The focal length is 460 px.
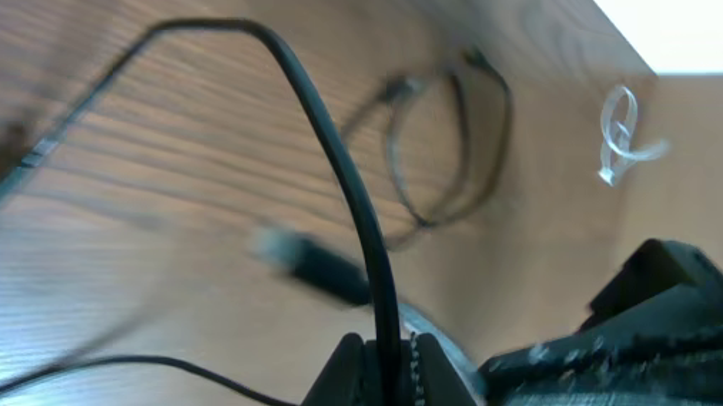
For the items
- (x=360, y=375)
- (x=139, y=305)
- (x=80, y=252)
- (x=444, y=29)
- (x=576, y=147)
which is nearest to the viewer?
(x=360, y=375)

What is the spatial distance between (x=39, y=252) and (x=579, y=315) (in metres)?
0.86

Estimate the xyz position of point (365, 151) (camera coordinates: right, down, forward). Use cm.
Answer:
(0.4, -4.3, 38.6)

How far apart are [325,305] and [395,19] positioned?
24.5 cm

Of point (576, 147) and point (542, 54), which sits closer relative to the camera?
point (542, 54)

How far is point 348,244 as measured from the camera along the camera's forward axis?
392 millimetres

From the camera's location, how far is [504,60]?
0.50 m

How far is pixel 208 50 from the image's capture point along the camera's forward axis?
0.28 meters

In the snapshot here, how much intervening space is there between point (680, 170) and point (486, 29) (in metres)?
0.63

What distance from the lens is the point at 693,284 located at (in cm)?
14.5

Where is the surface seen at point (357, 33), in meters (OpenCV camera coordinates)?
(-0.003, -0.131, 0.356)

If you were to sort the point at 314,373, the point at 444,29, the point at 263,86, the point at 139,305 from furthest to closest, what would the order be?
the point at 444,29
the point at 314,373
the point at 263,86
the point at 139,305

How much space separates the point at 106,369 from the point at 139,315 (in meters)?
0.03

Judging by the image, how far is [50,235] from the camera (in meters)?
0.24

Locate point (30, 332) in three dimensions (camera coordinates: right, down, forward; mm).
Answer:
(-169, 67, 248)

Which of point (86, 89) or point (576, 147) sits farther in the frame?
point (576, 147)

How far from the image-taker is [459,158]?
482 millimetres

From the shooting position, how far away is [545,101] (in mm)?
592

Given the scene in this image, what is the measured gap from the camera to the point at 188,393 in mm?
317

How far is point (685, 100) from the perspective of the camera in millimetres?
854

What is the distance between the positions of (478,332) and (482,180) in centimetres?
20.1

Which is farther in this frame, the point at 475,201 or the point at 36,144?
the point at 475,201

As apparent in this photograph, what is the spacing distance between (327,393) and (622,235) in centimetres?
101.0
